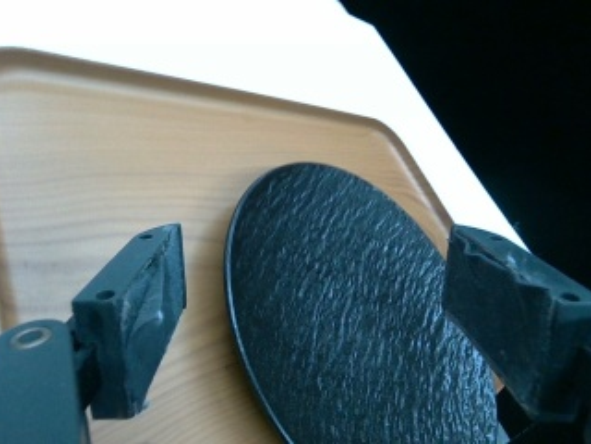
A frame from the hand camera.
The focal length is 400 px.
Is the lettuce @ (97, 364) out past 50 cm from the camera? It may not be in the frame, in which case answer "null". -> null
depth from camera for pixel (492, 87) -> Approximately 86.0 cm
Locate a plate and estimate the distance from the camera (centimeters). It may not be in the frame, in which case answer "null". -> (353, 306), 24.7 cm
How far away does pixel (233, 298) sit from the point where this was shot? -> Approximately 18.3 cm
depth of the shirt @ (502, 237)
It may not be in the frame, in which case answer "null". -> null
